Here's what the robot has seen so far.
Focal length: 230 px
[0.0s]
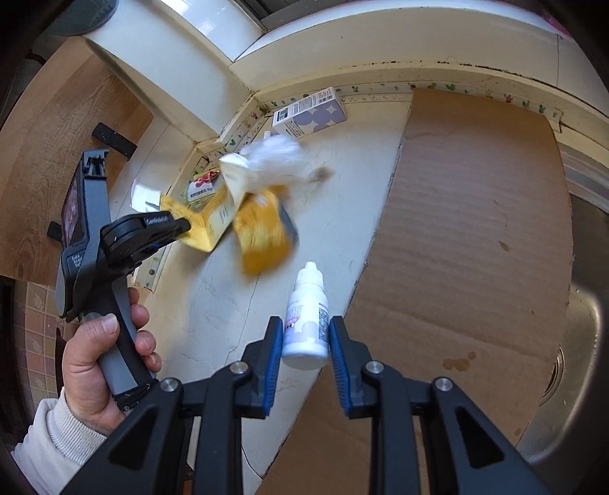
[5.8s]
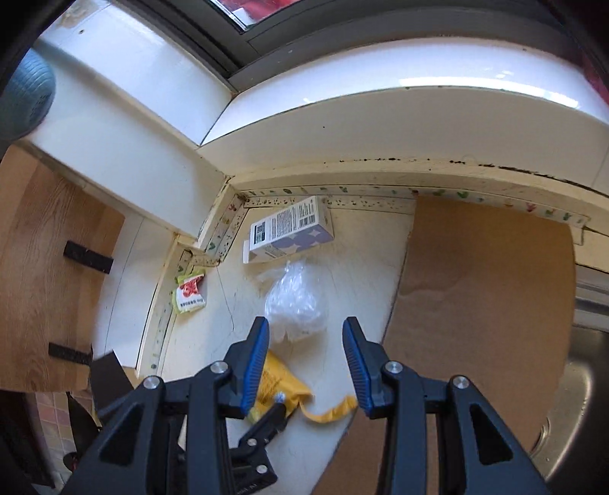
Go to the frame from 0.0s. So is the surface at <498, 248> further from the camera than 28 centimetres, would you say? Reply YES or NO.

NO.

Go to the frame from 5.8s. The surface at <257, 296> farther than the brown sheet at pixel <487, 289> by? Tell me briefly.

Looks like 12.9 centimetres.

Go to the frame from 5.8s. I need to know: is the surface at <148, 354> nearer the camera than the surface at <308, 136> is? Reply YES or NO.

NO.

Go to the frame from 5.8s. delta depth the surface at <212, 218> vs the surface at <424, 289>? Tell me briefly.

14.6 centimetres more distance.

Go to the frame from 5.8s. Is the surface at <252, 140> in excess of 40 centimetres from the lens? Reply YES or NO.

NO.

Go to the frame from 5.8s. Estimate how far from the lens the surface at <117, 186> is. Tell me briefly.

I'd estimate 20.2 centimetres.

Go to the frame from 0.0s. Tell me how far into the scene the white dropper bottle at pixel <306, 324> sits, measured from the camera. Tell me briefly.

Roughly 10.6 centimetres from the viewpoint.

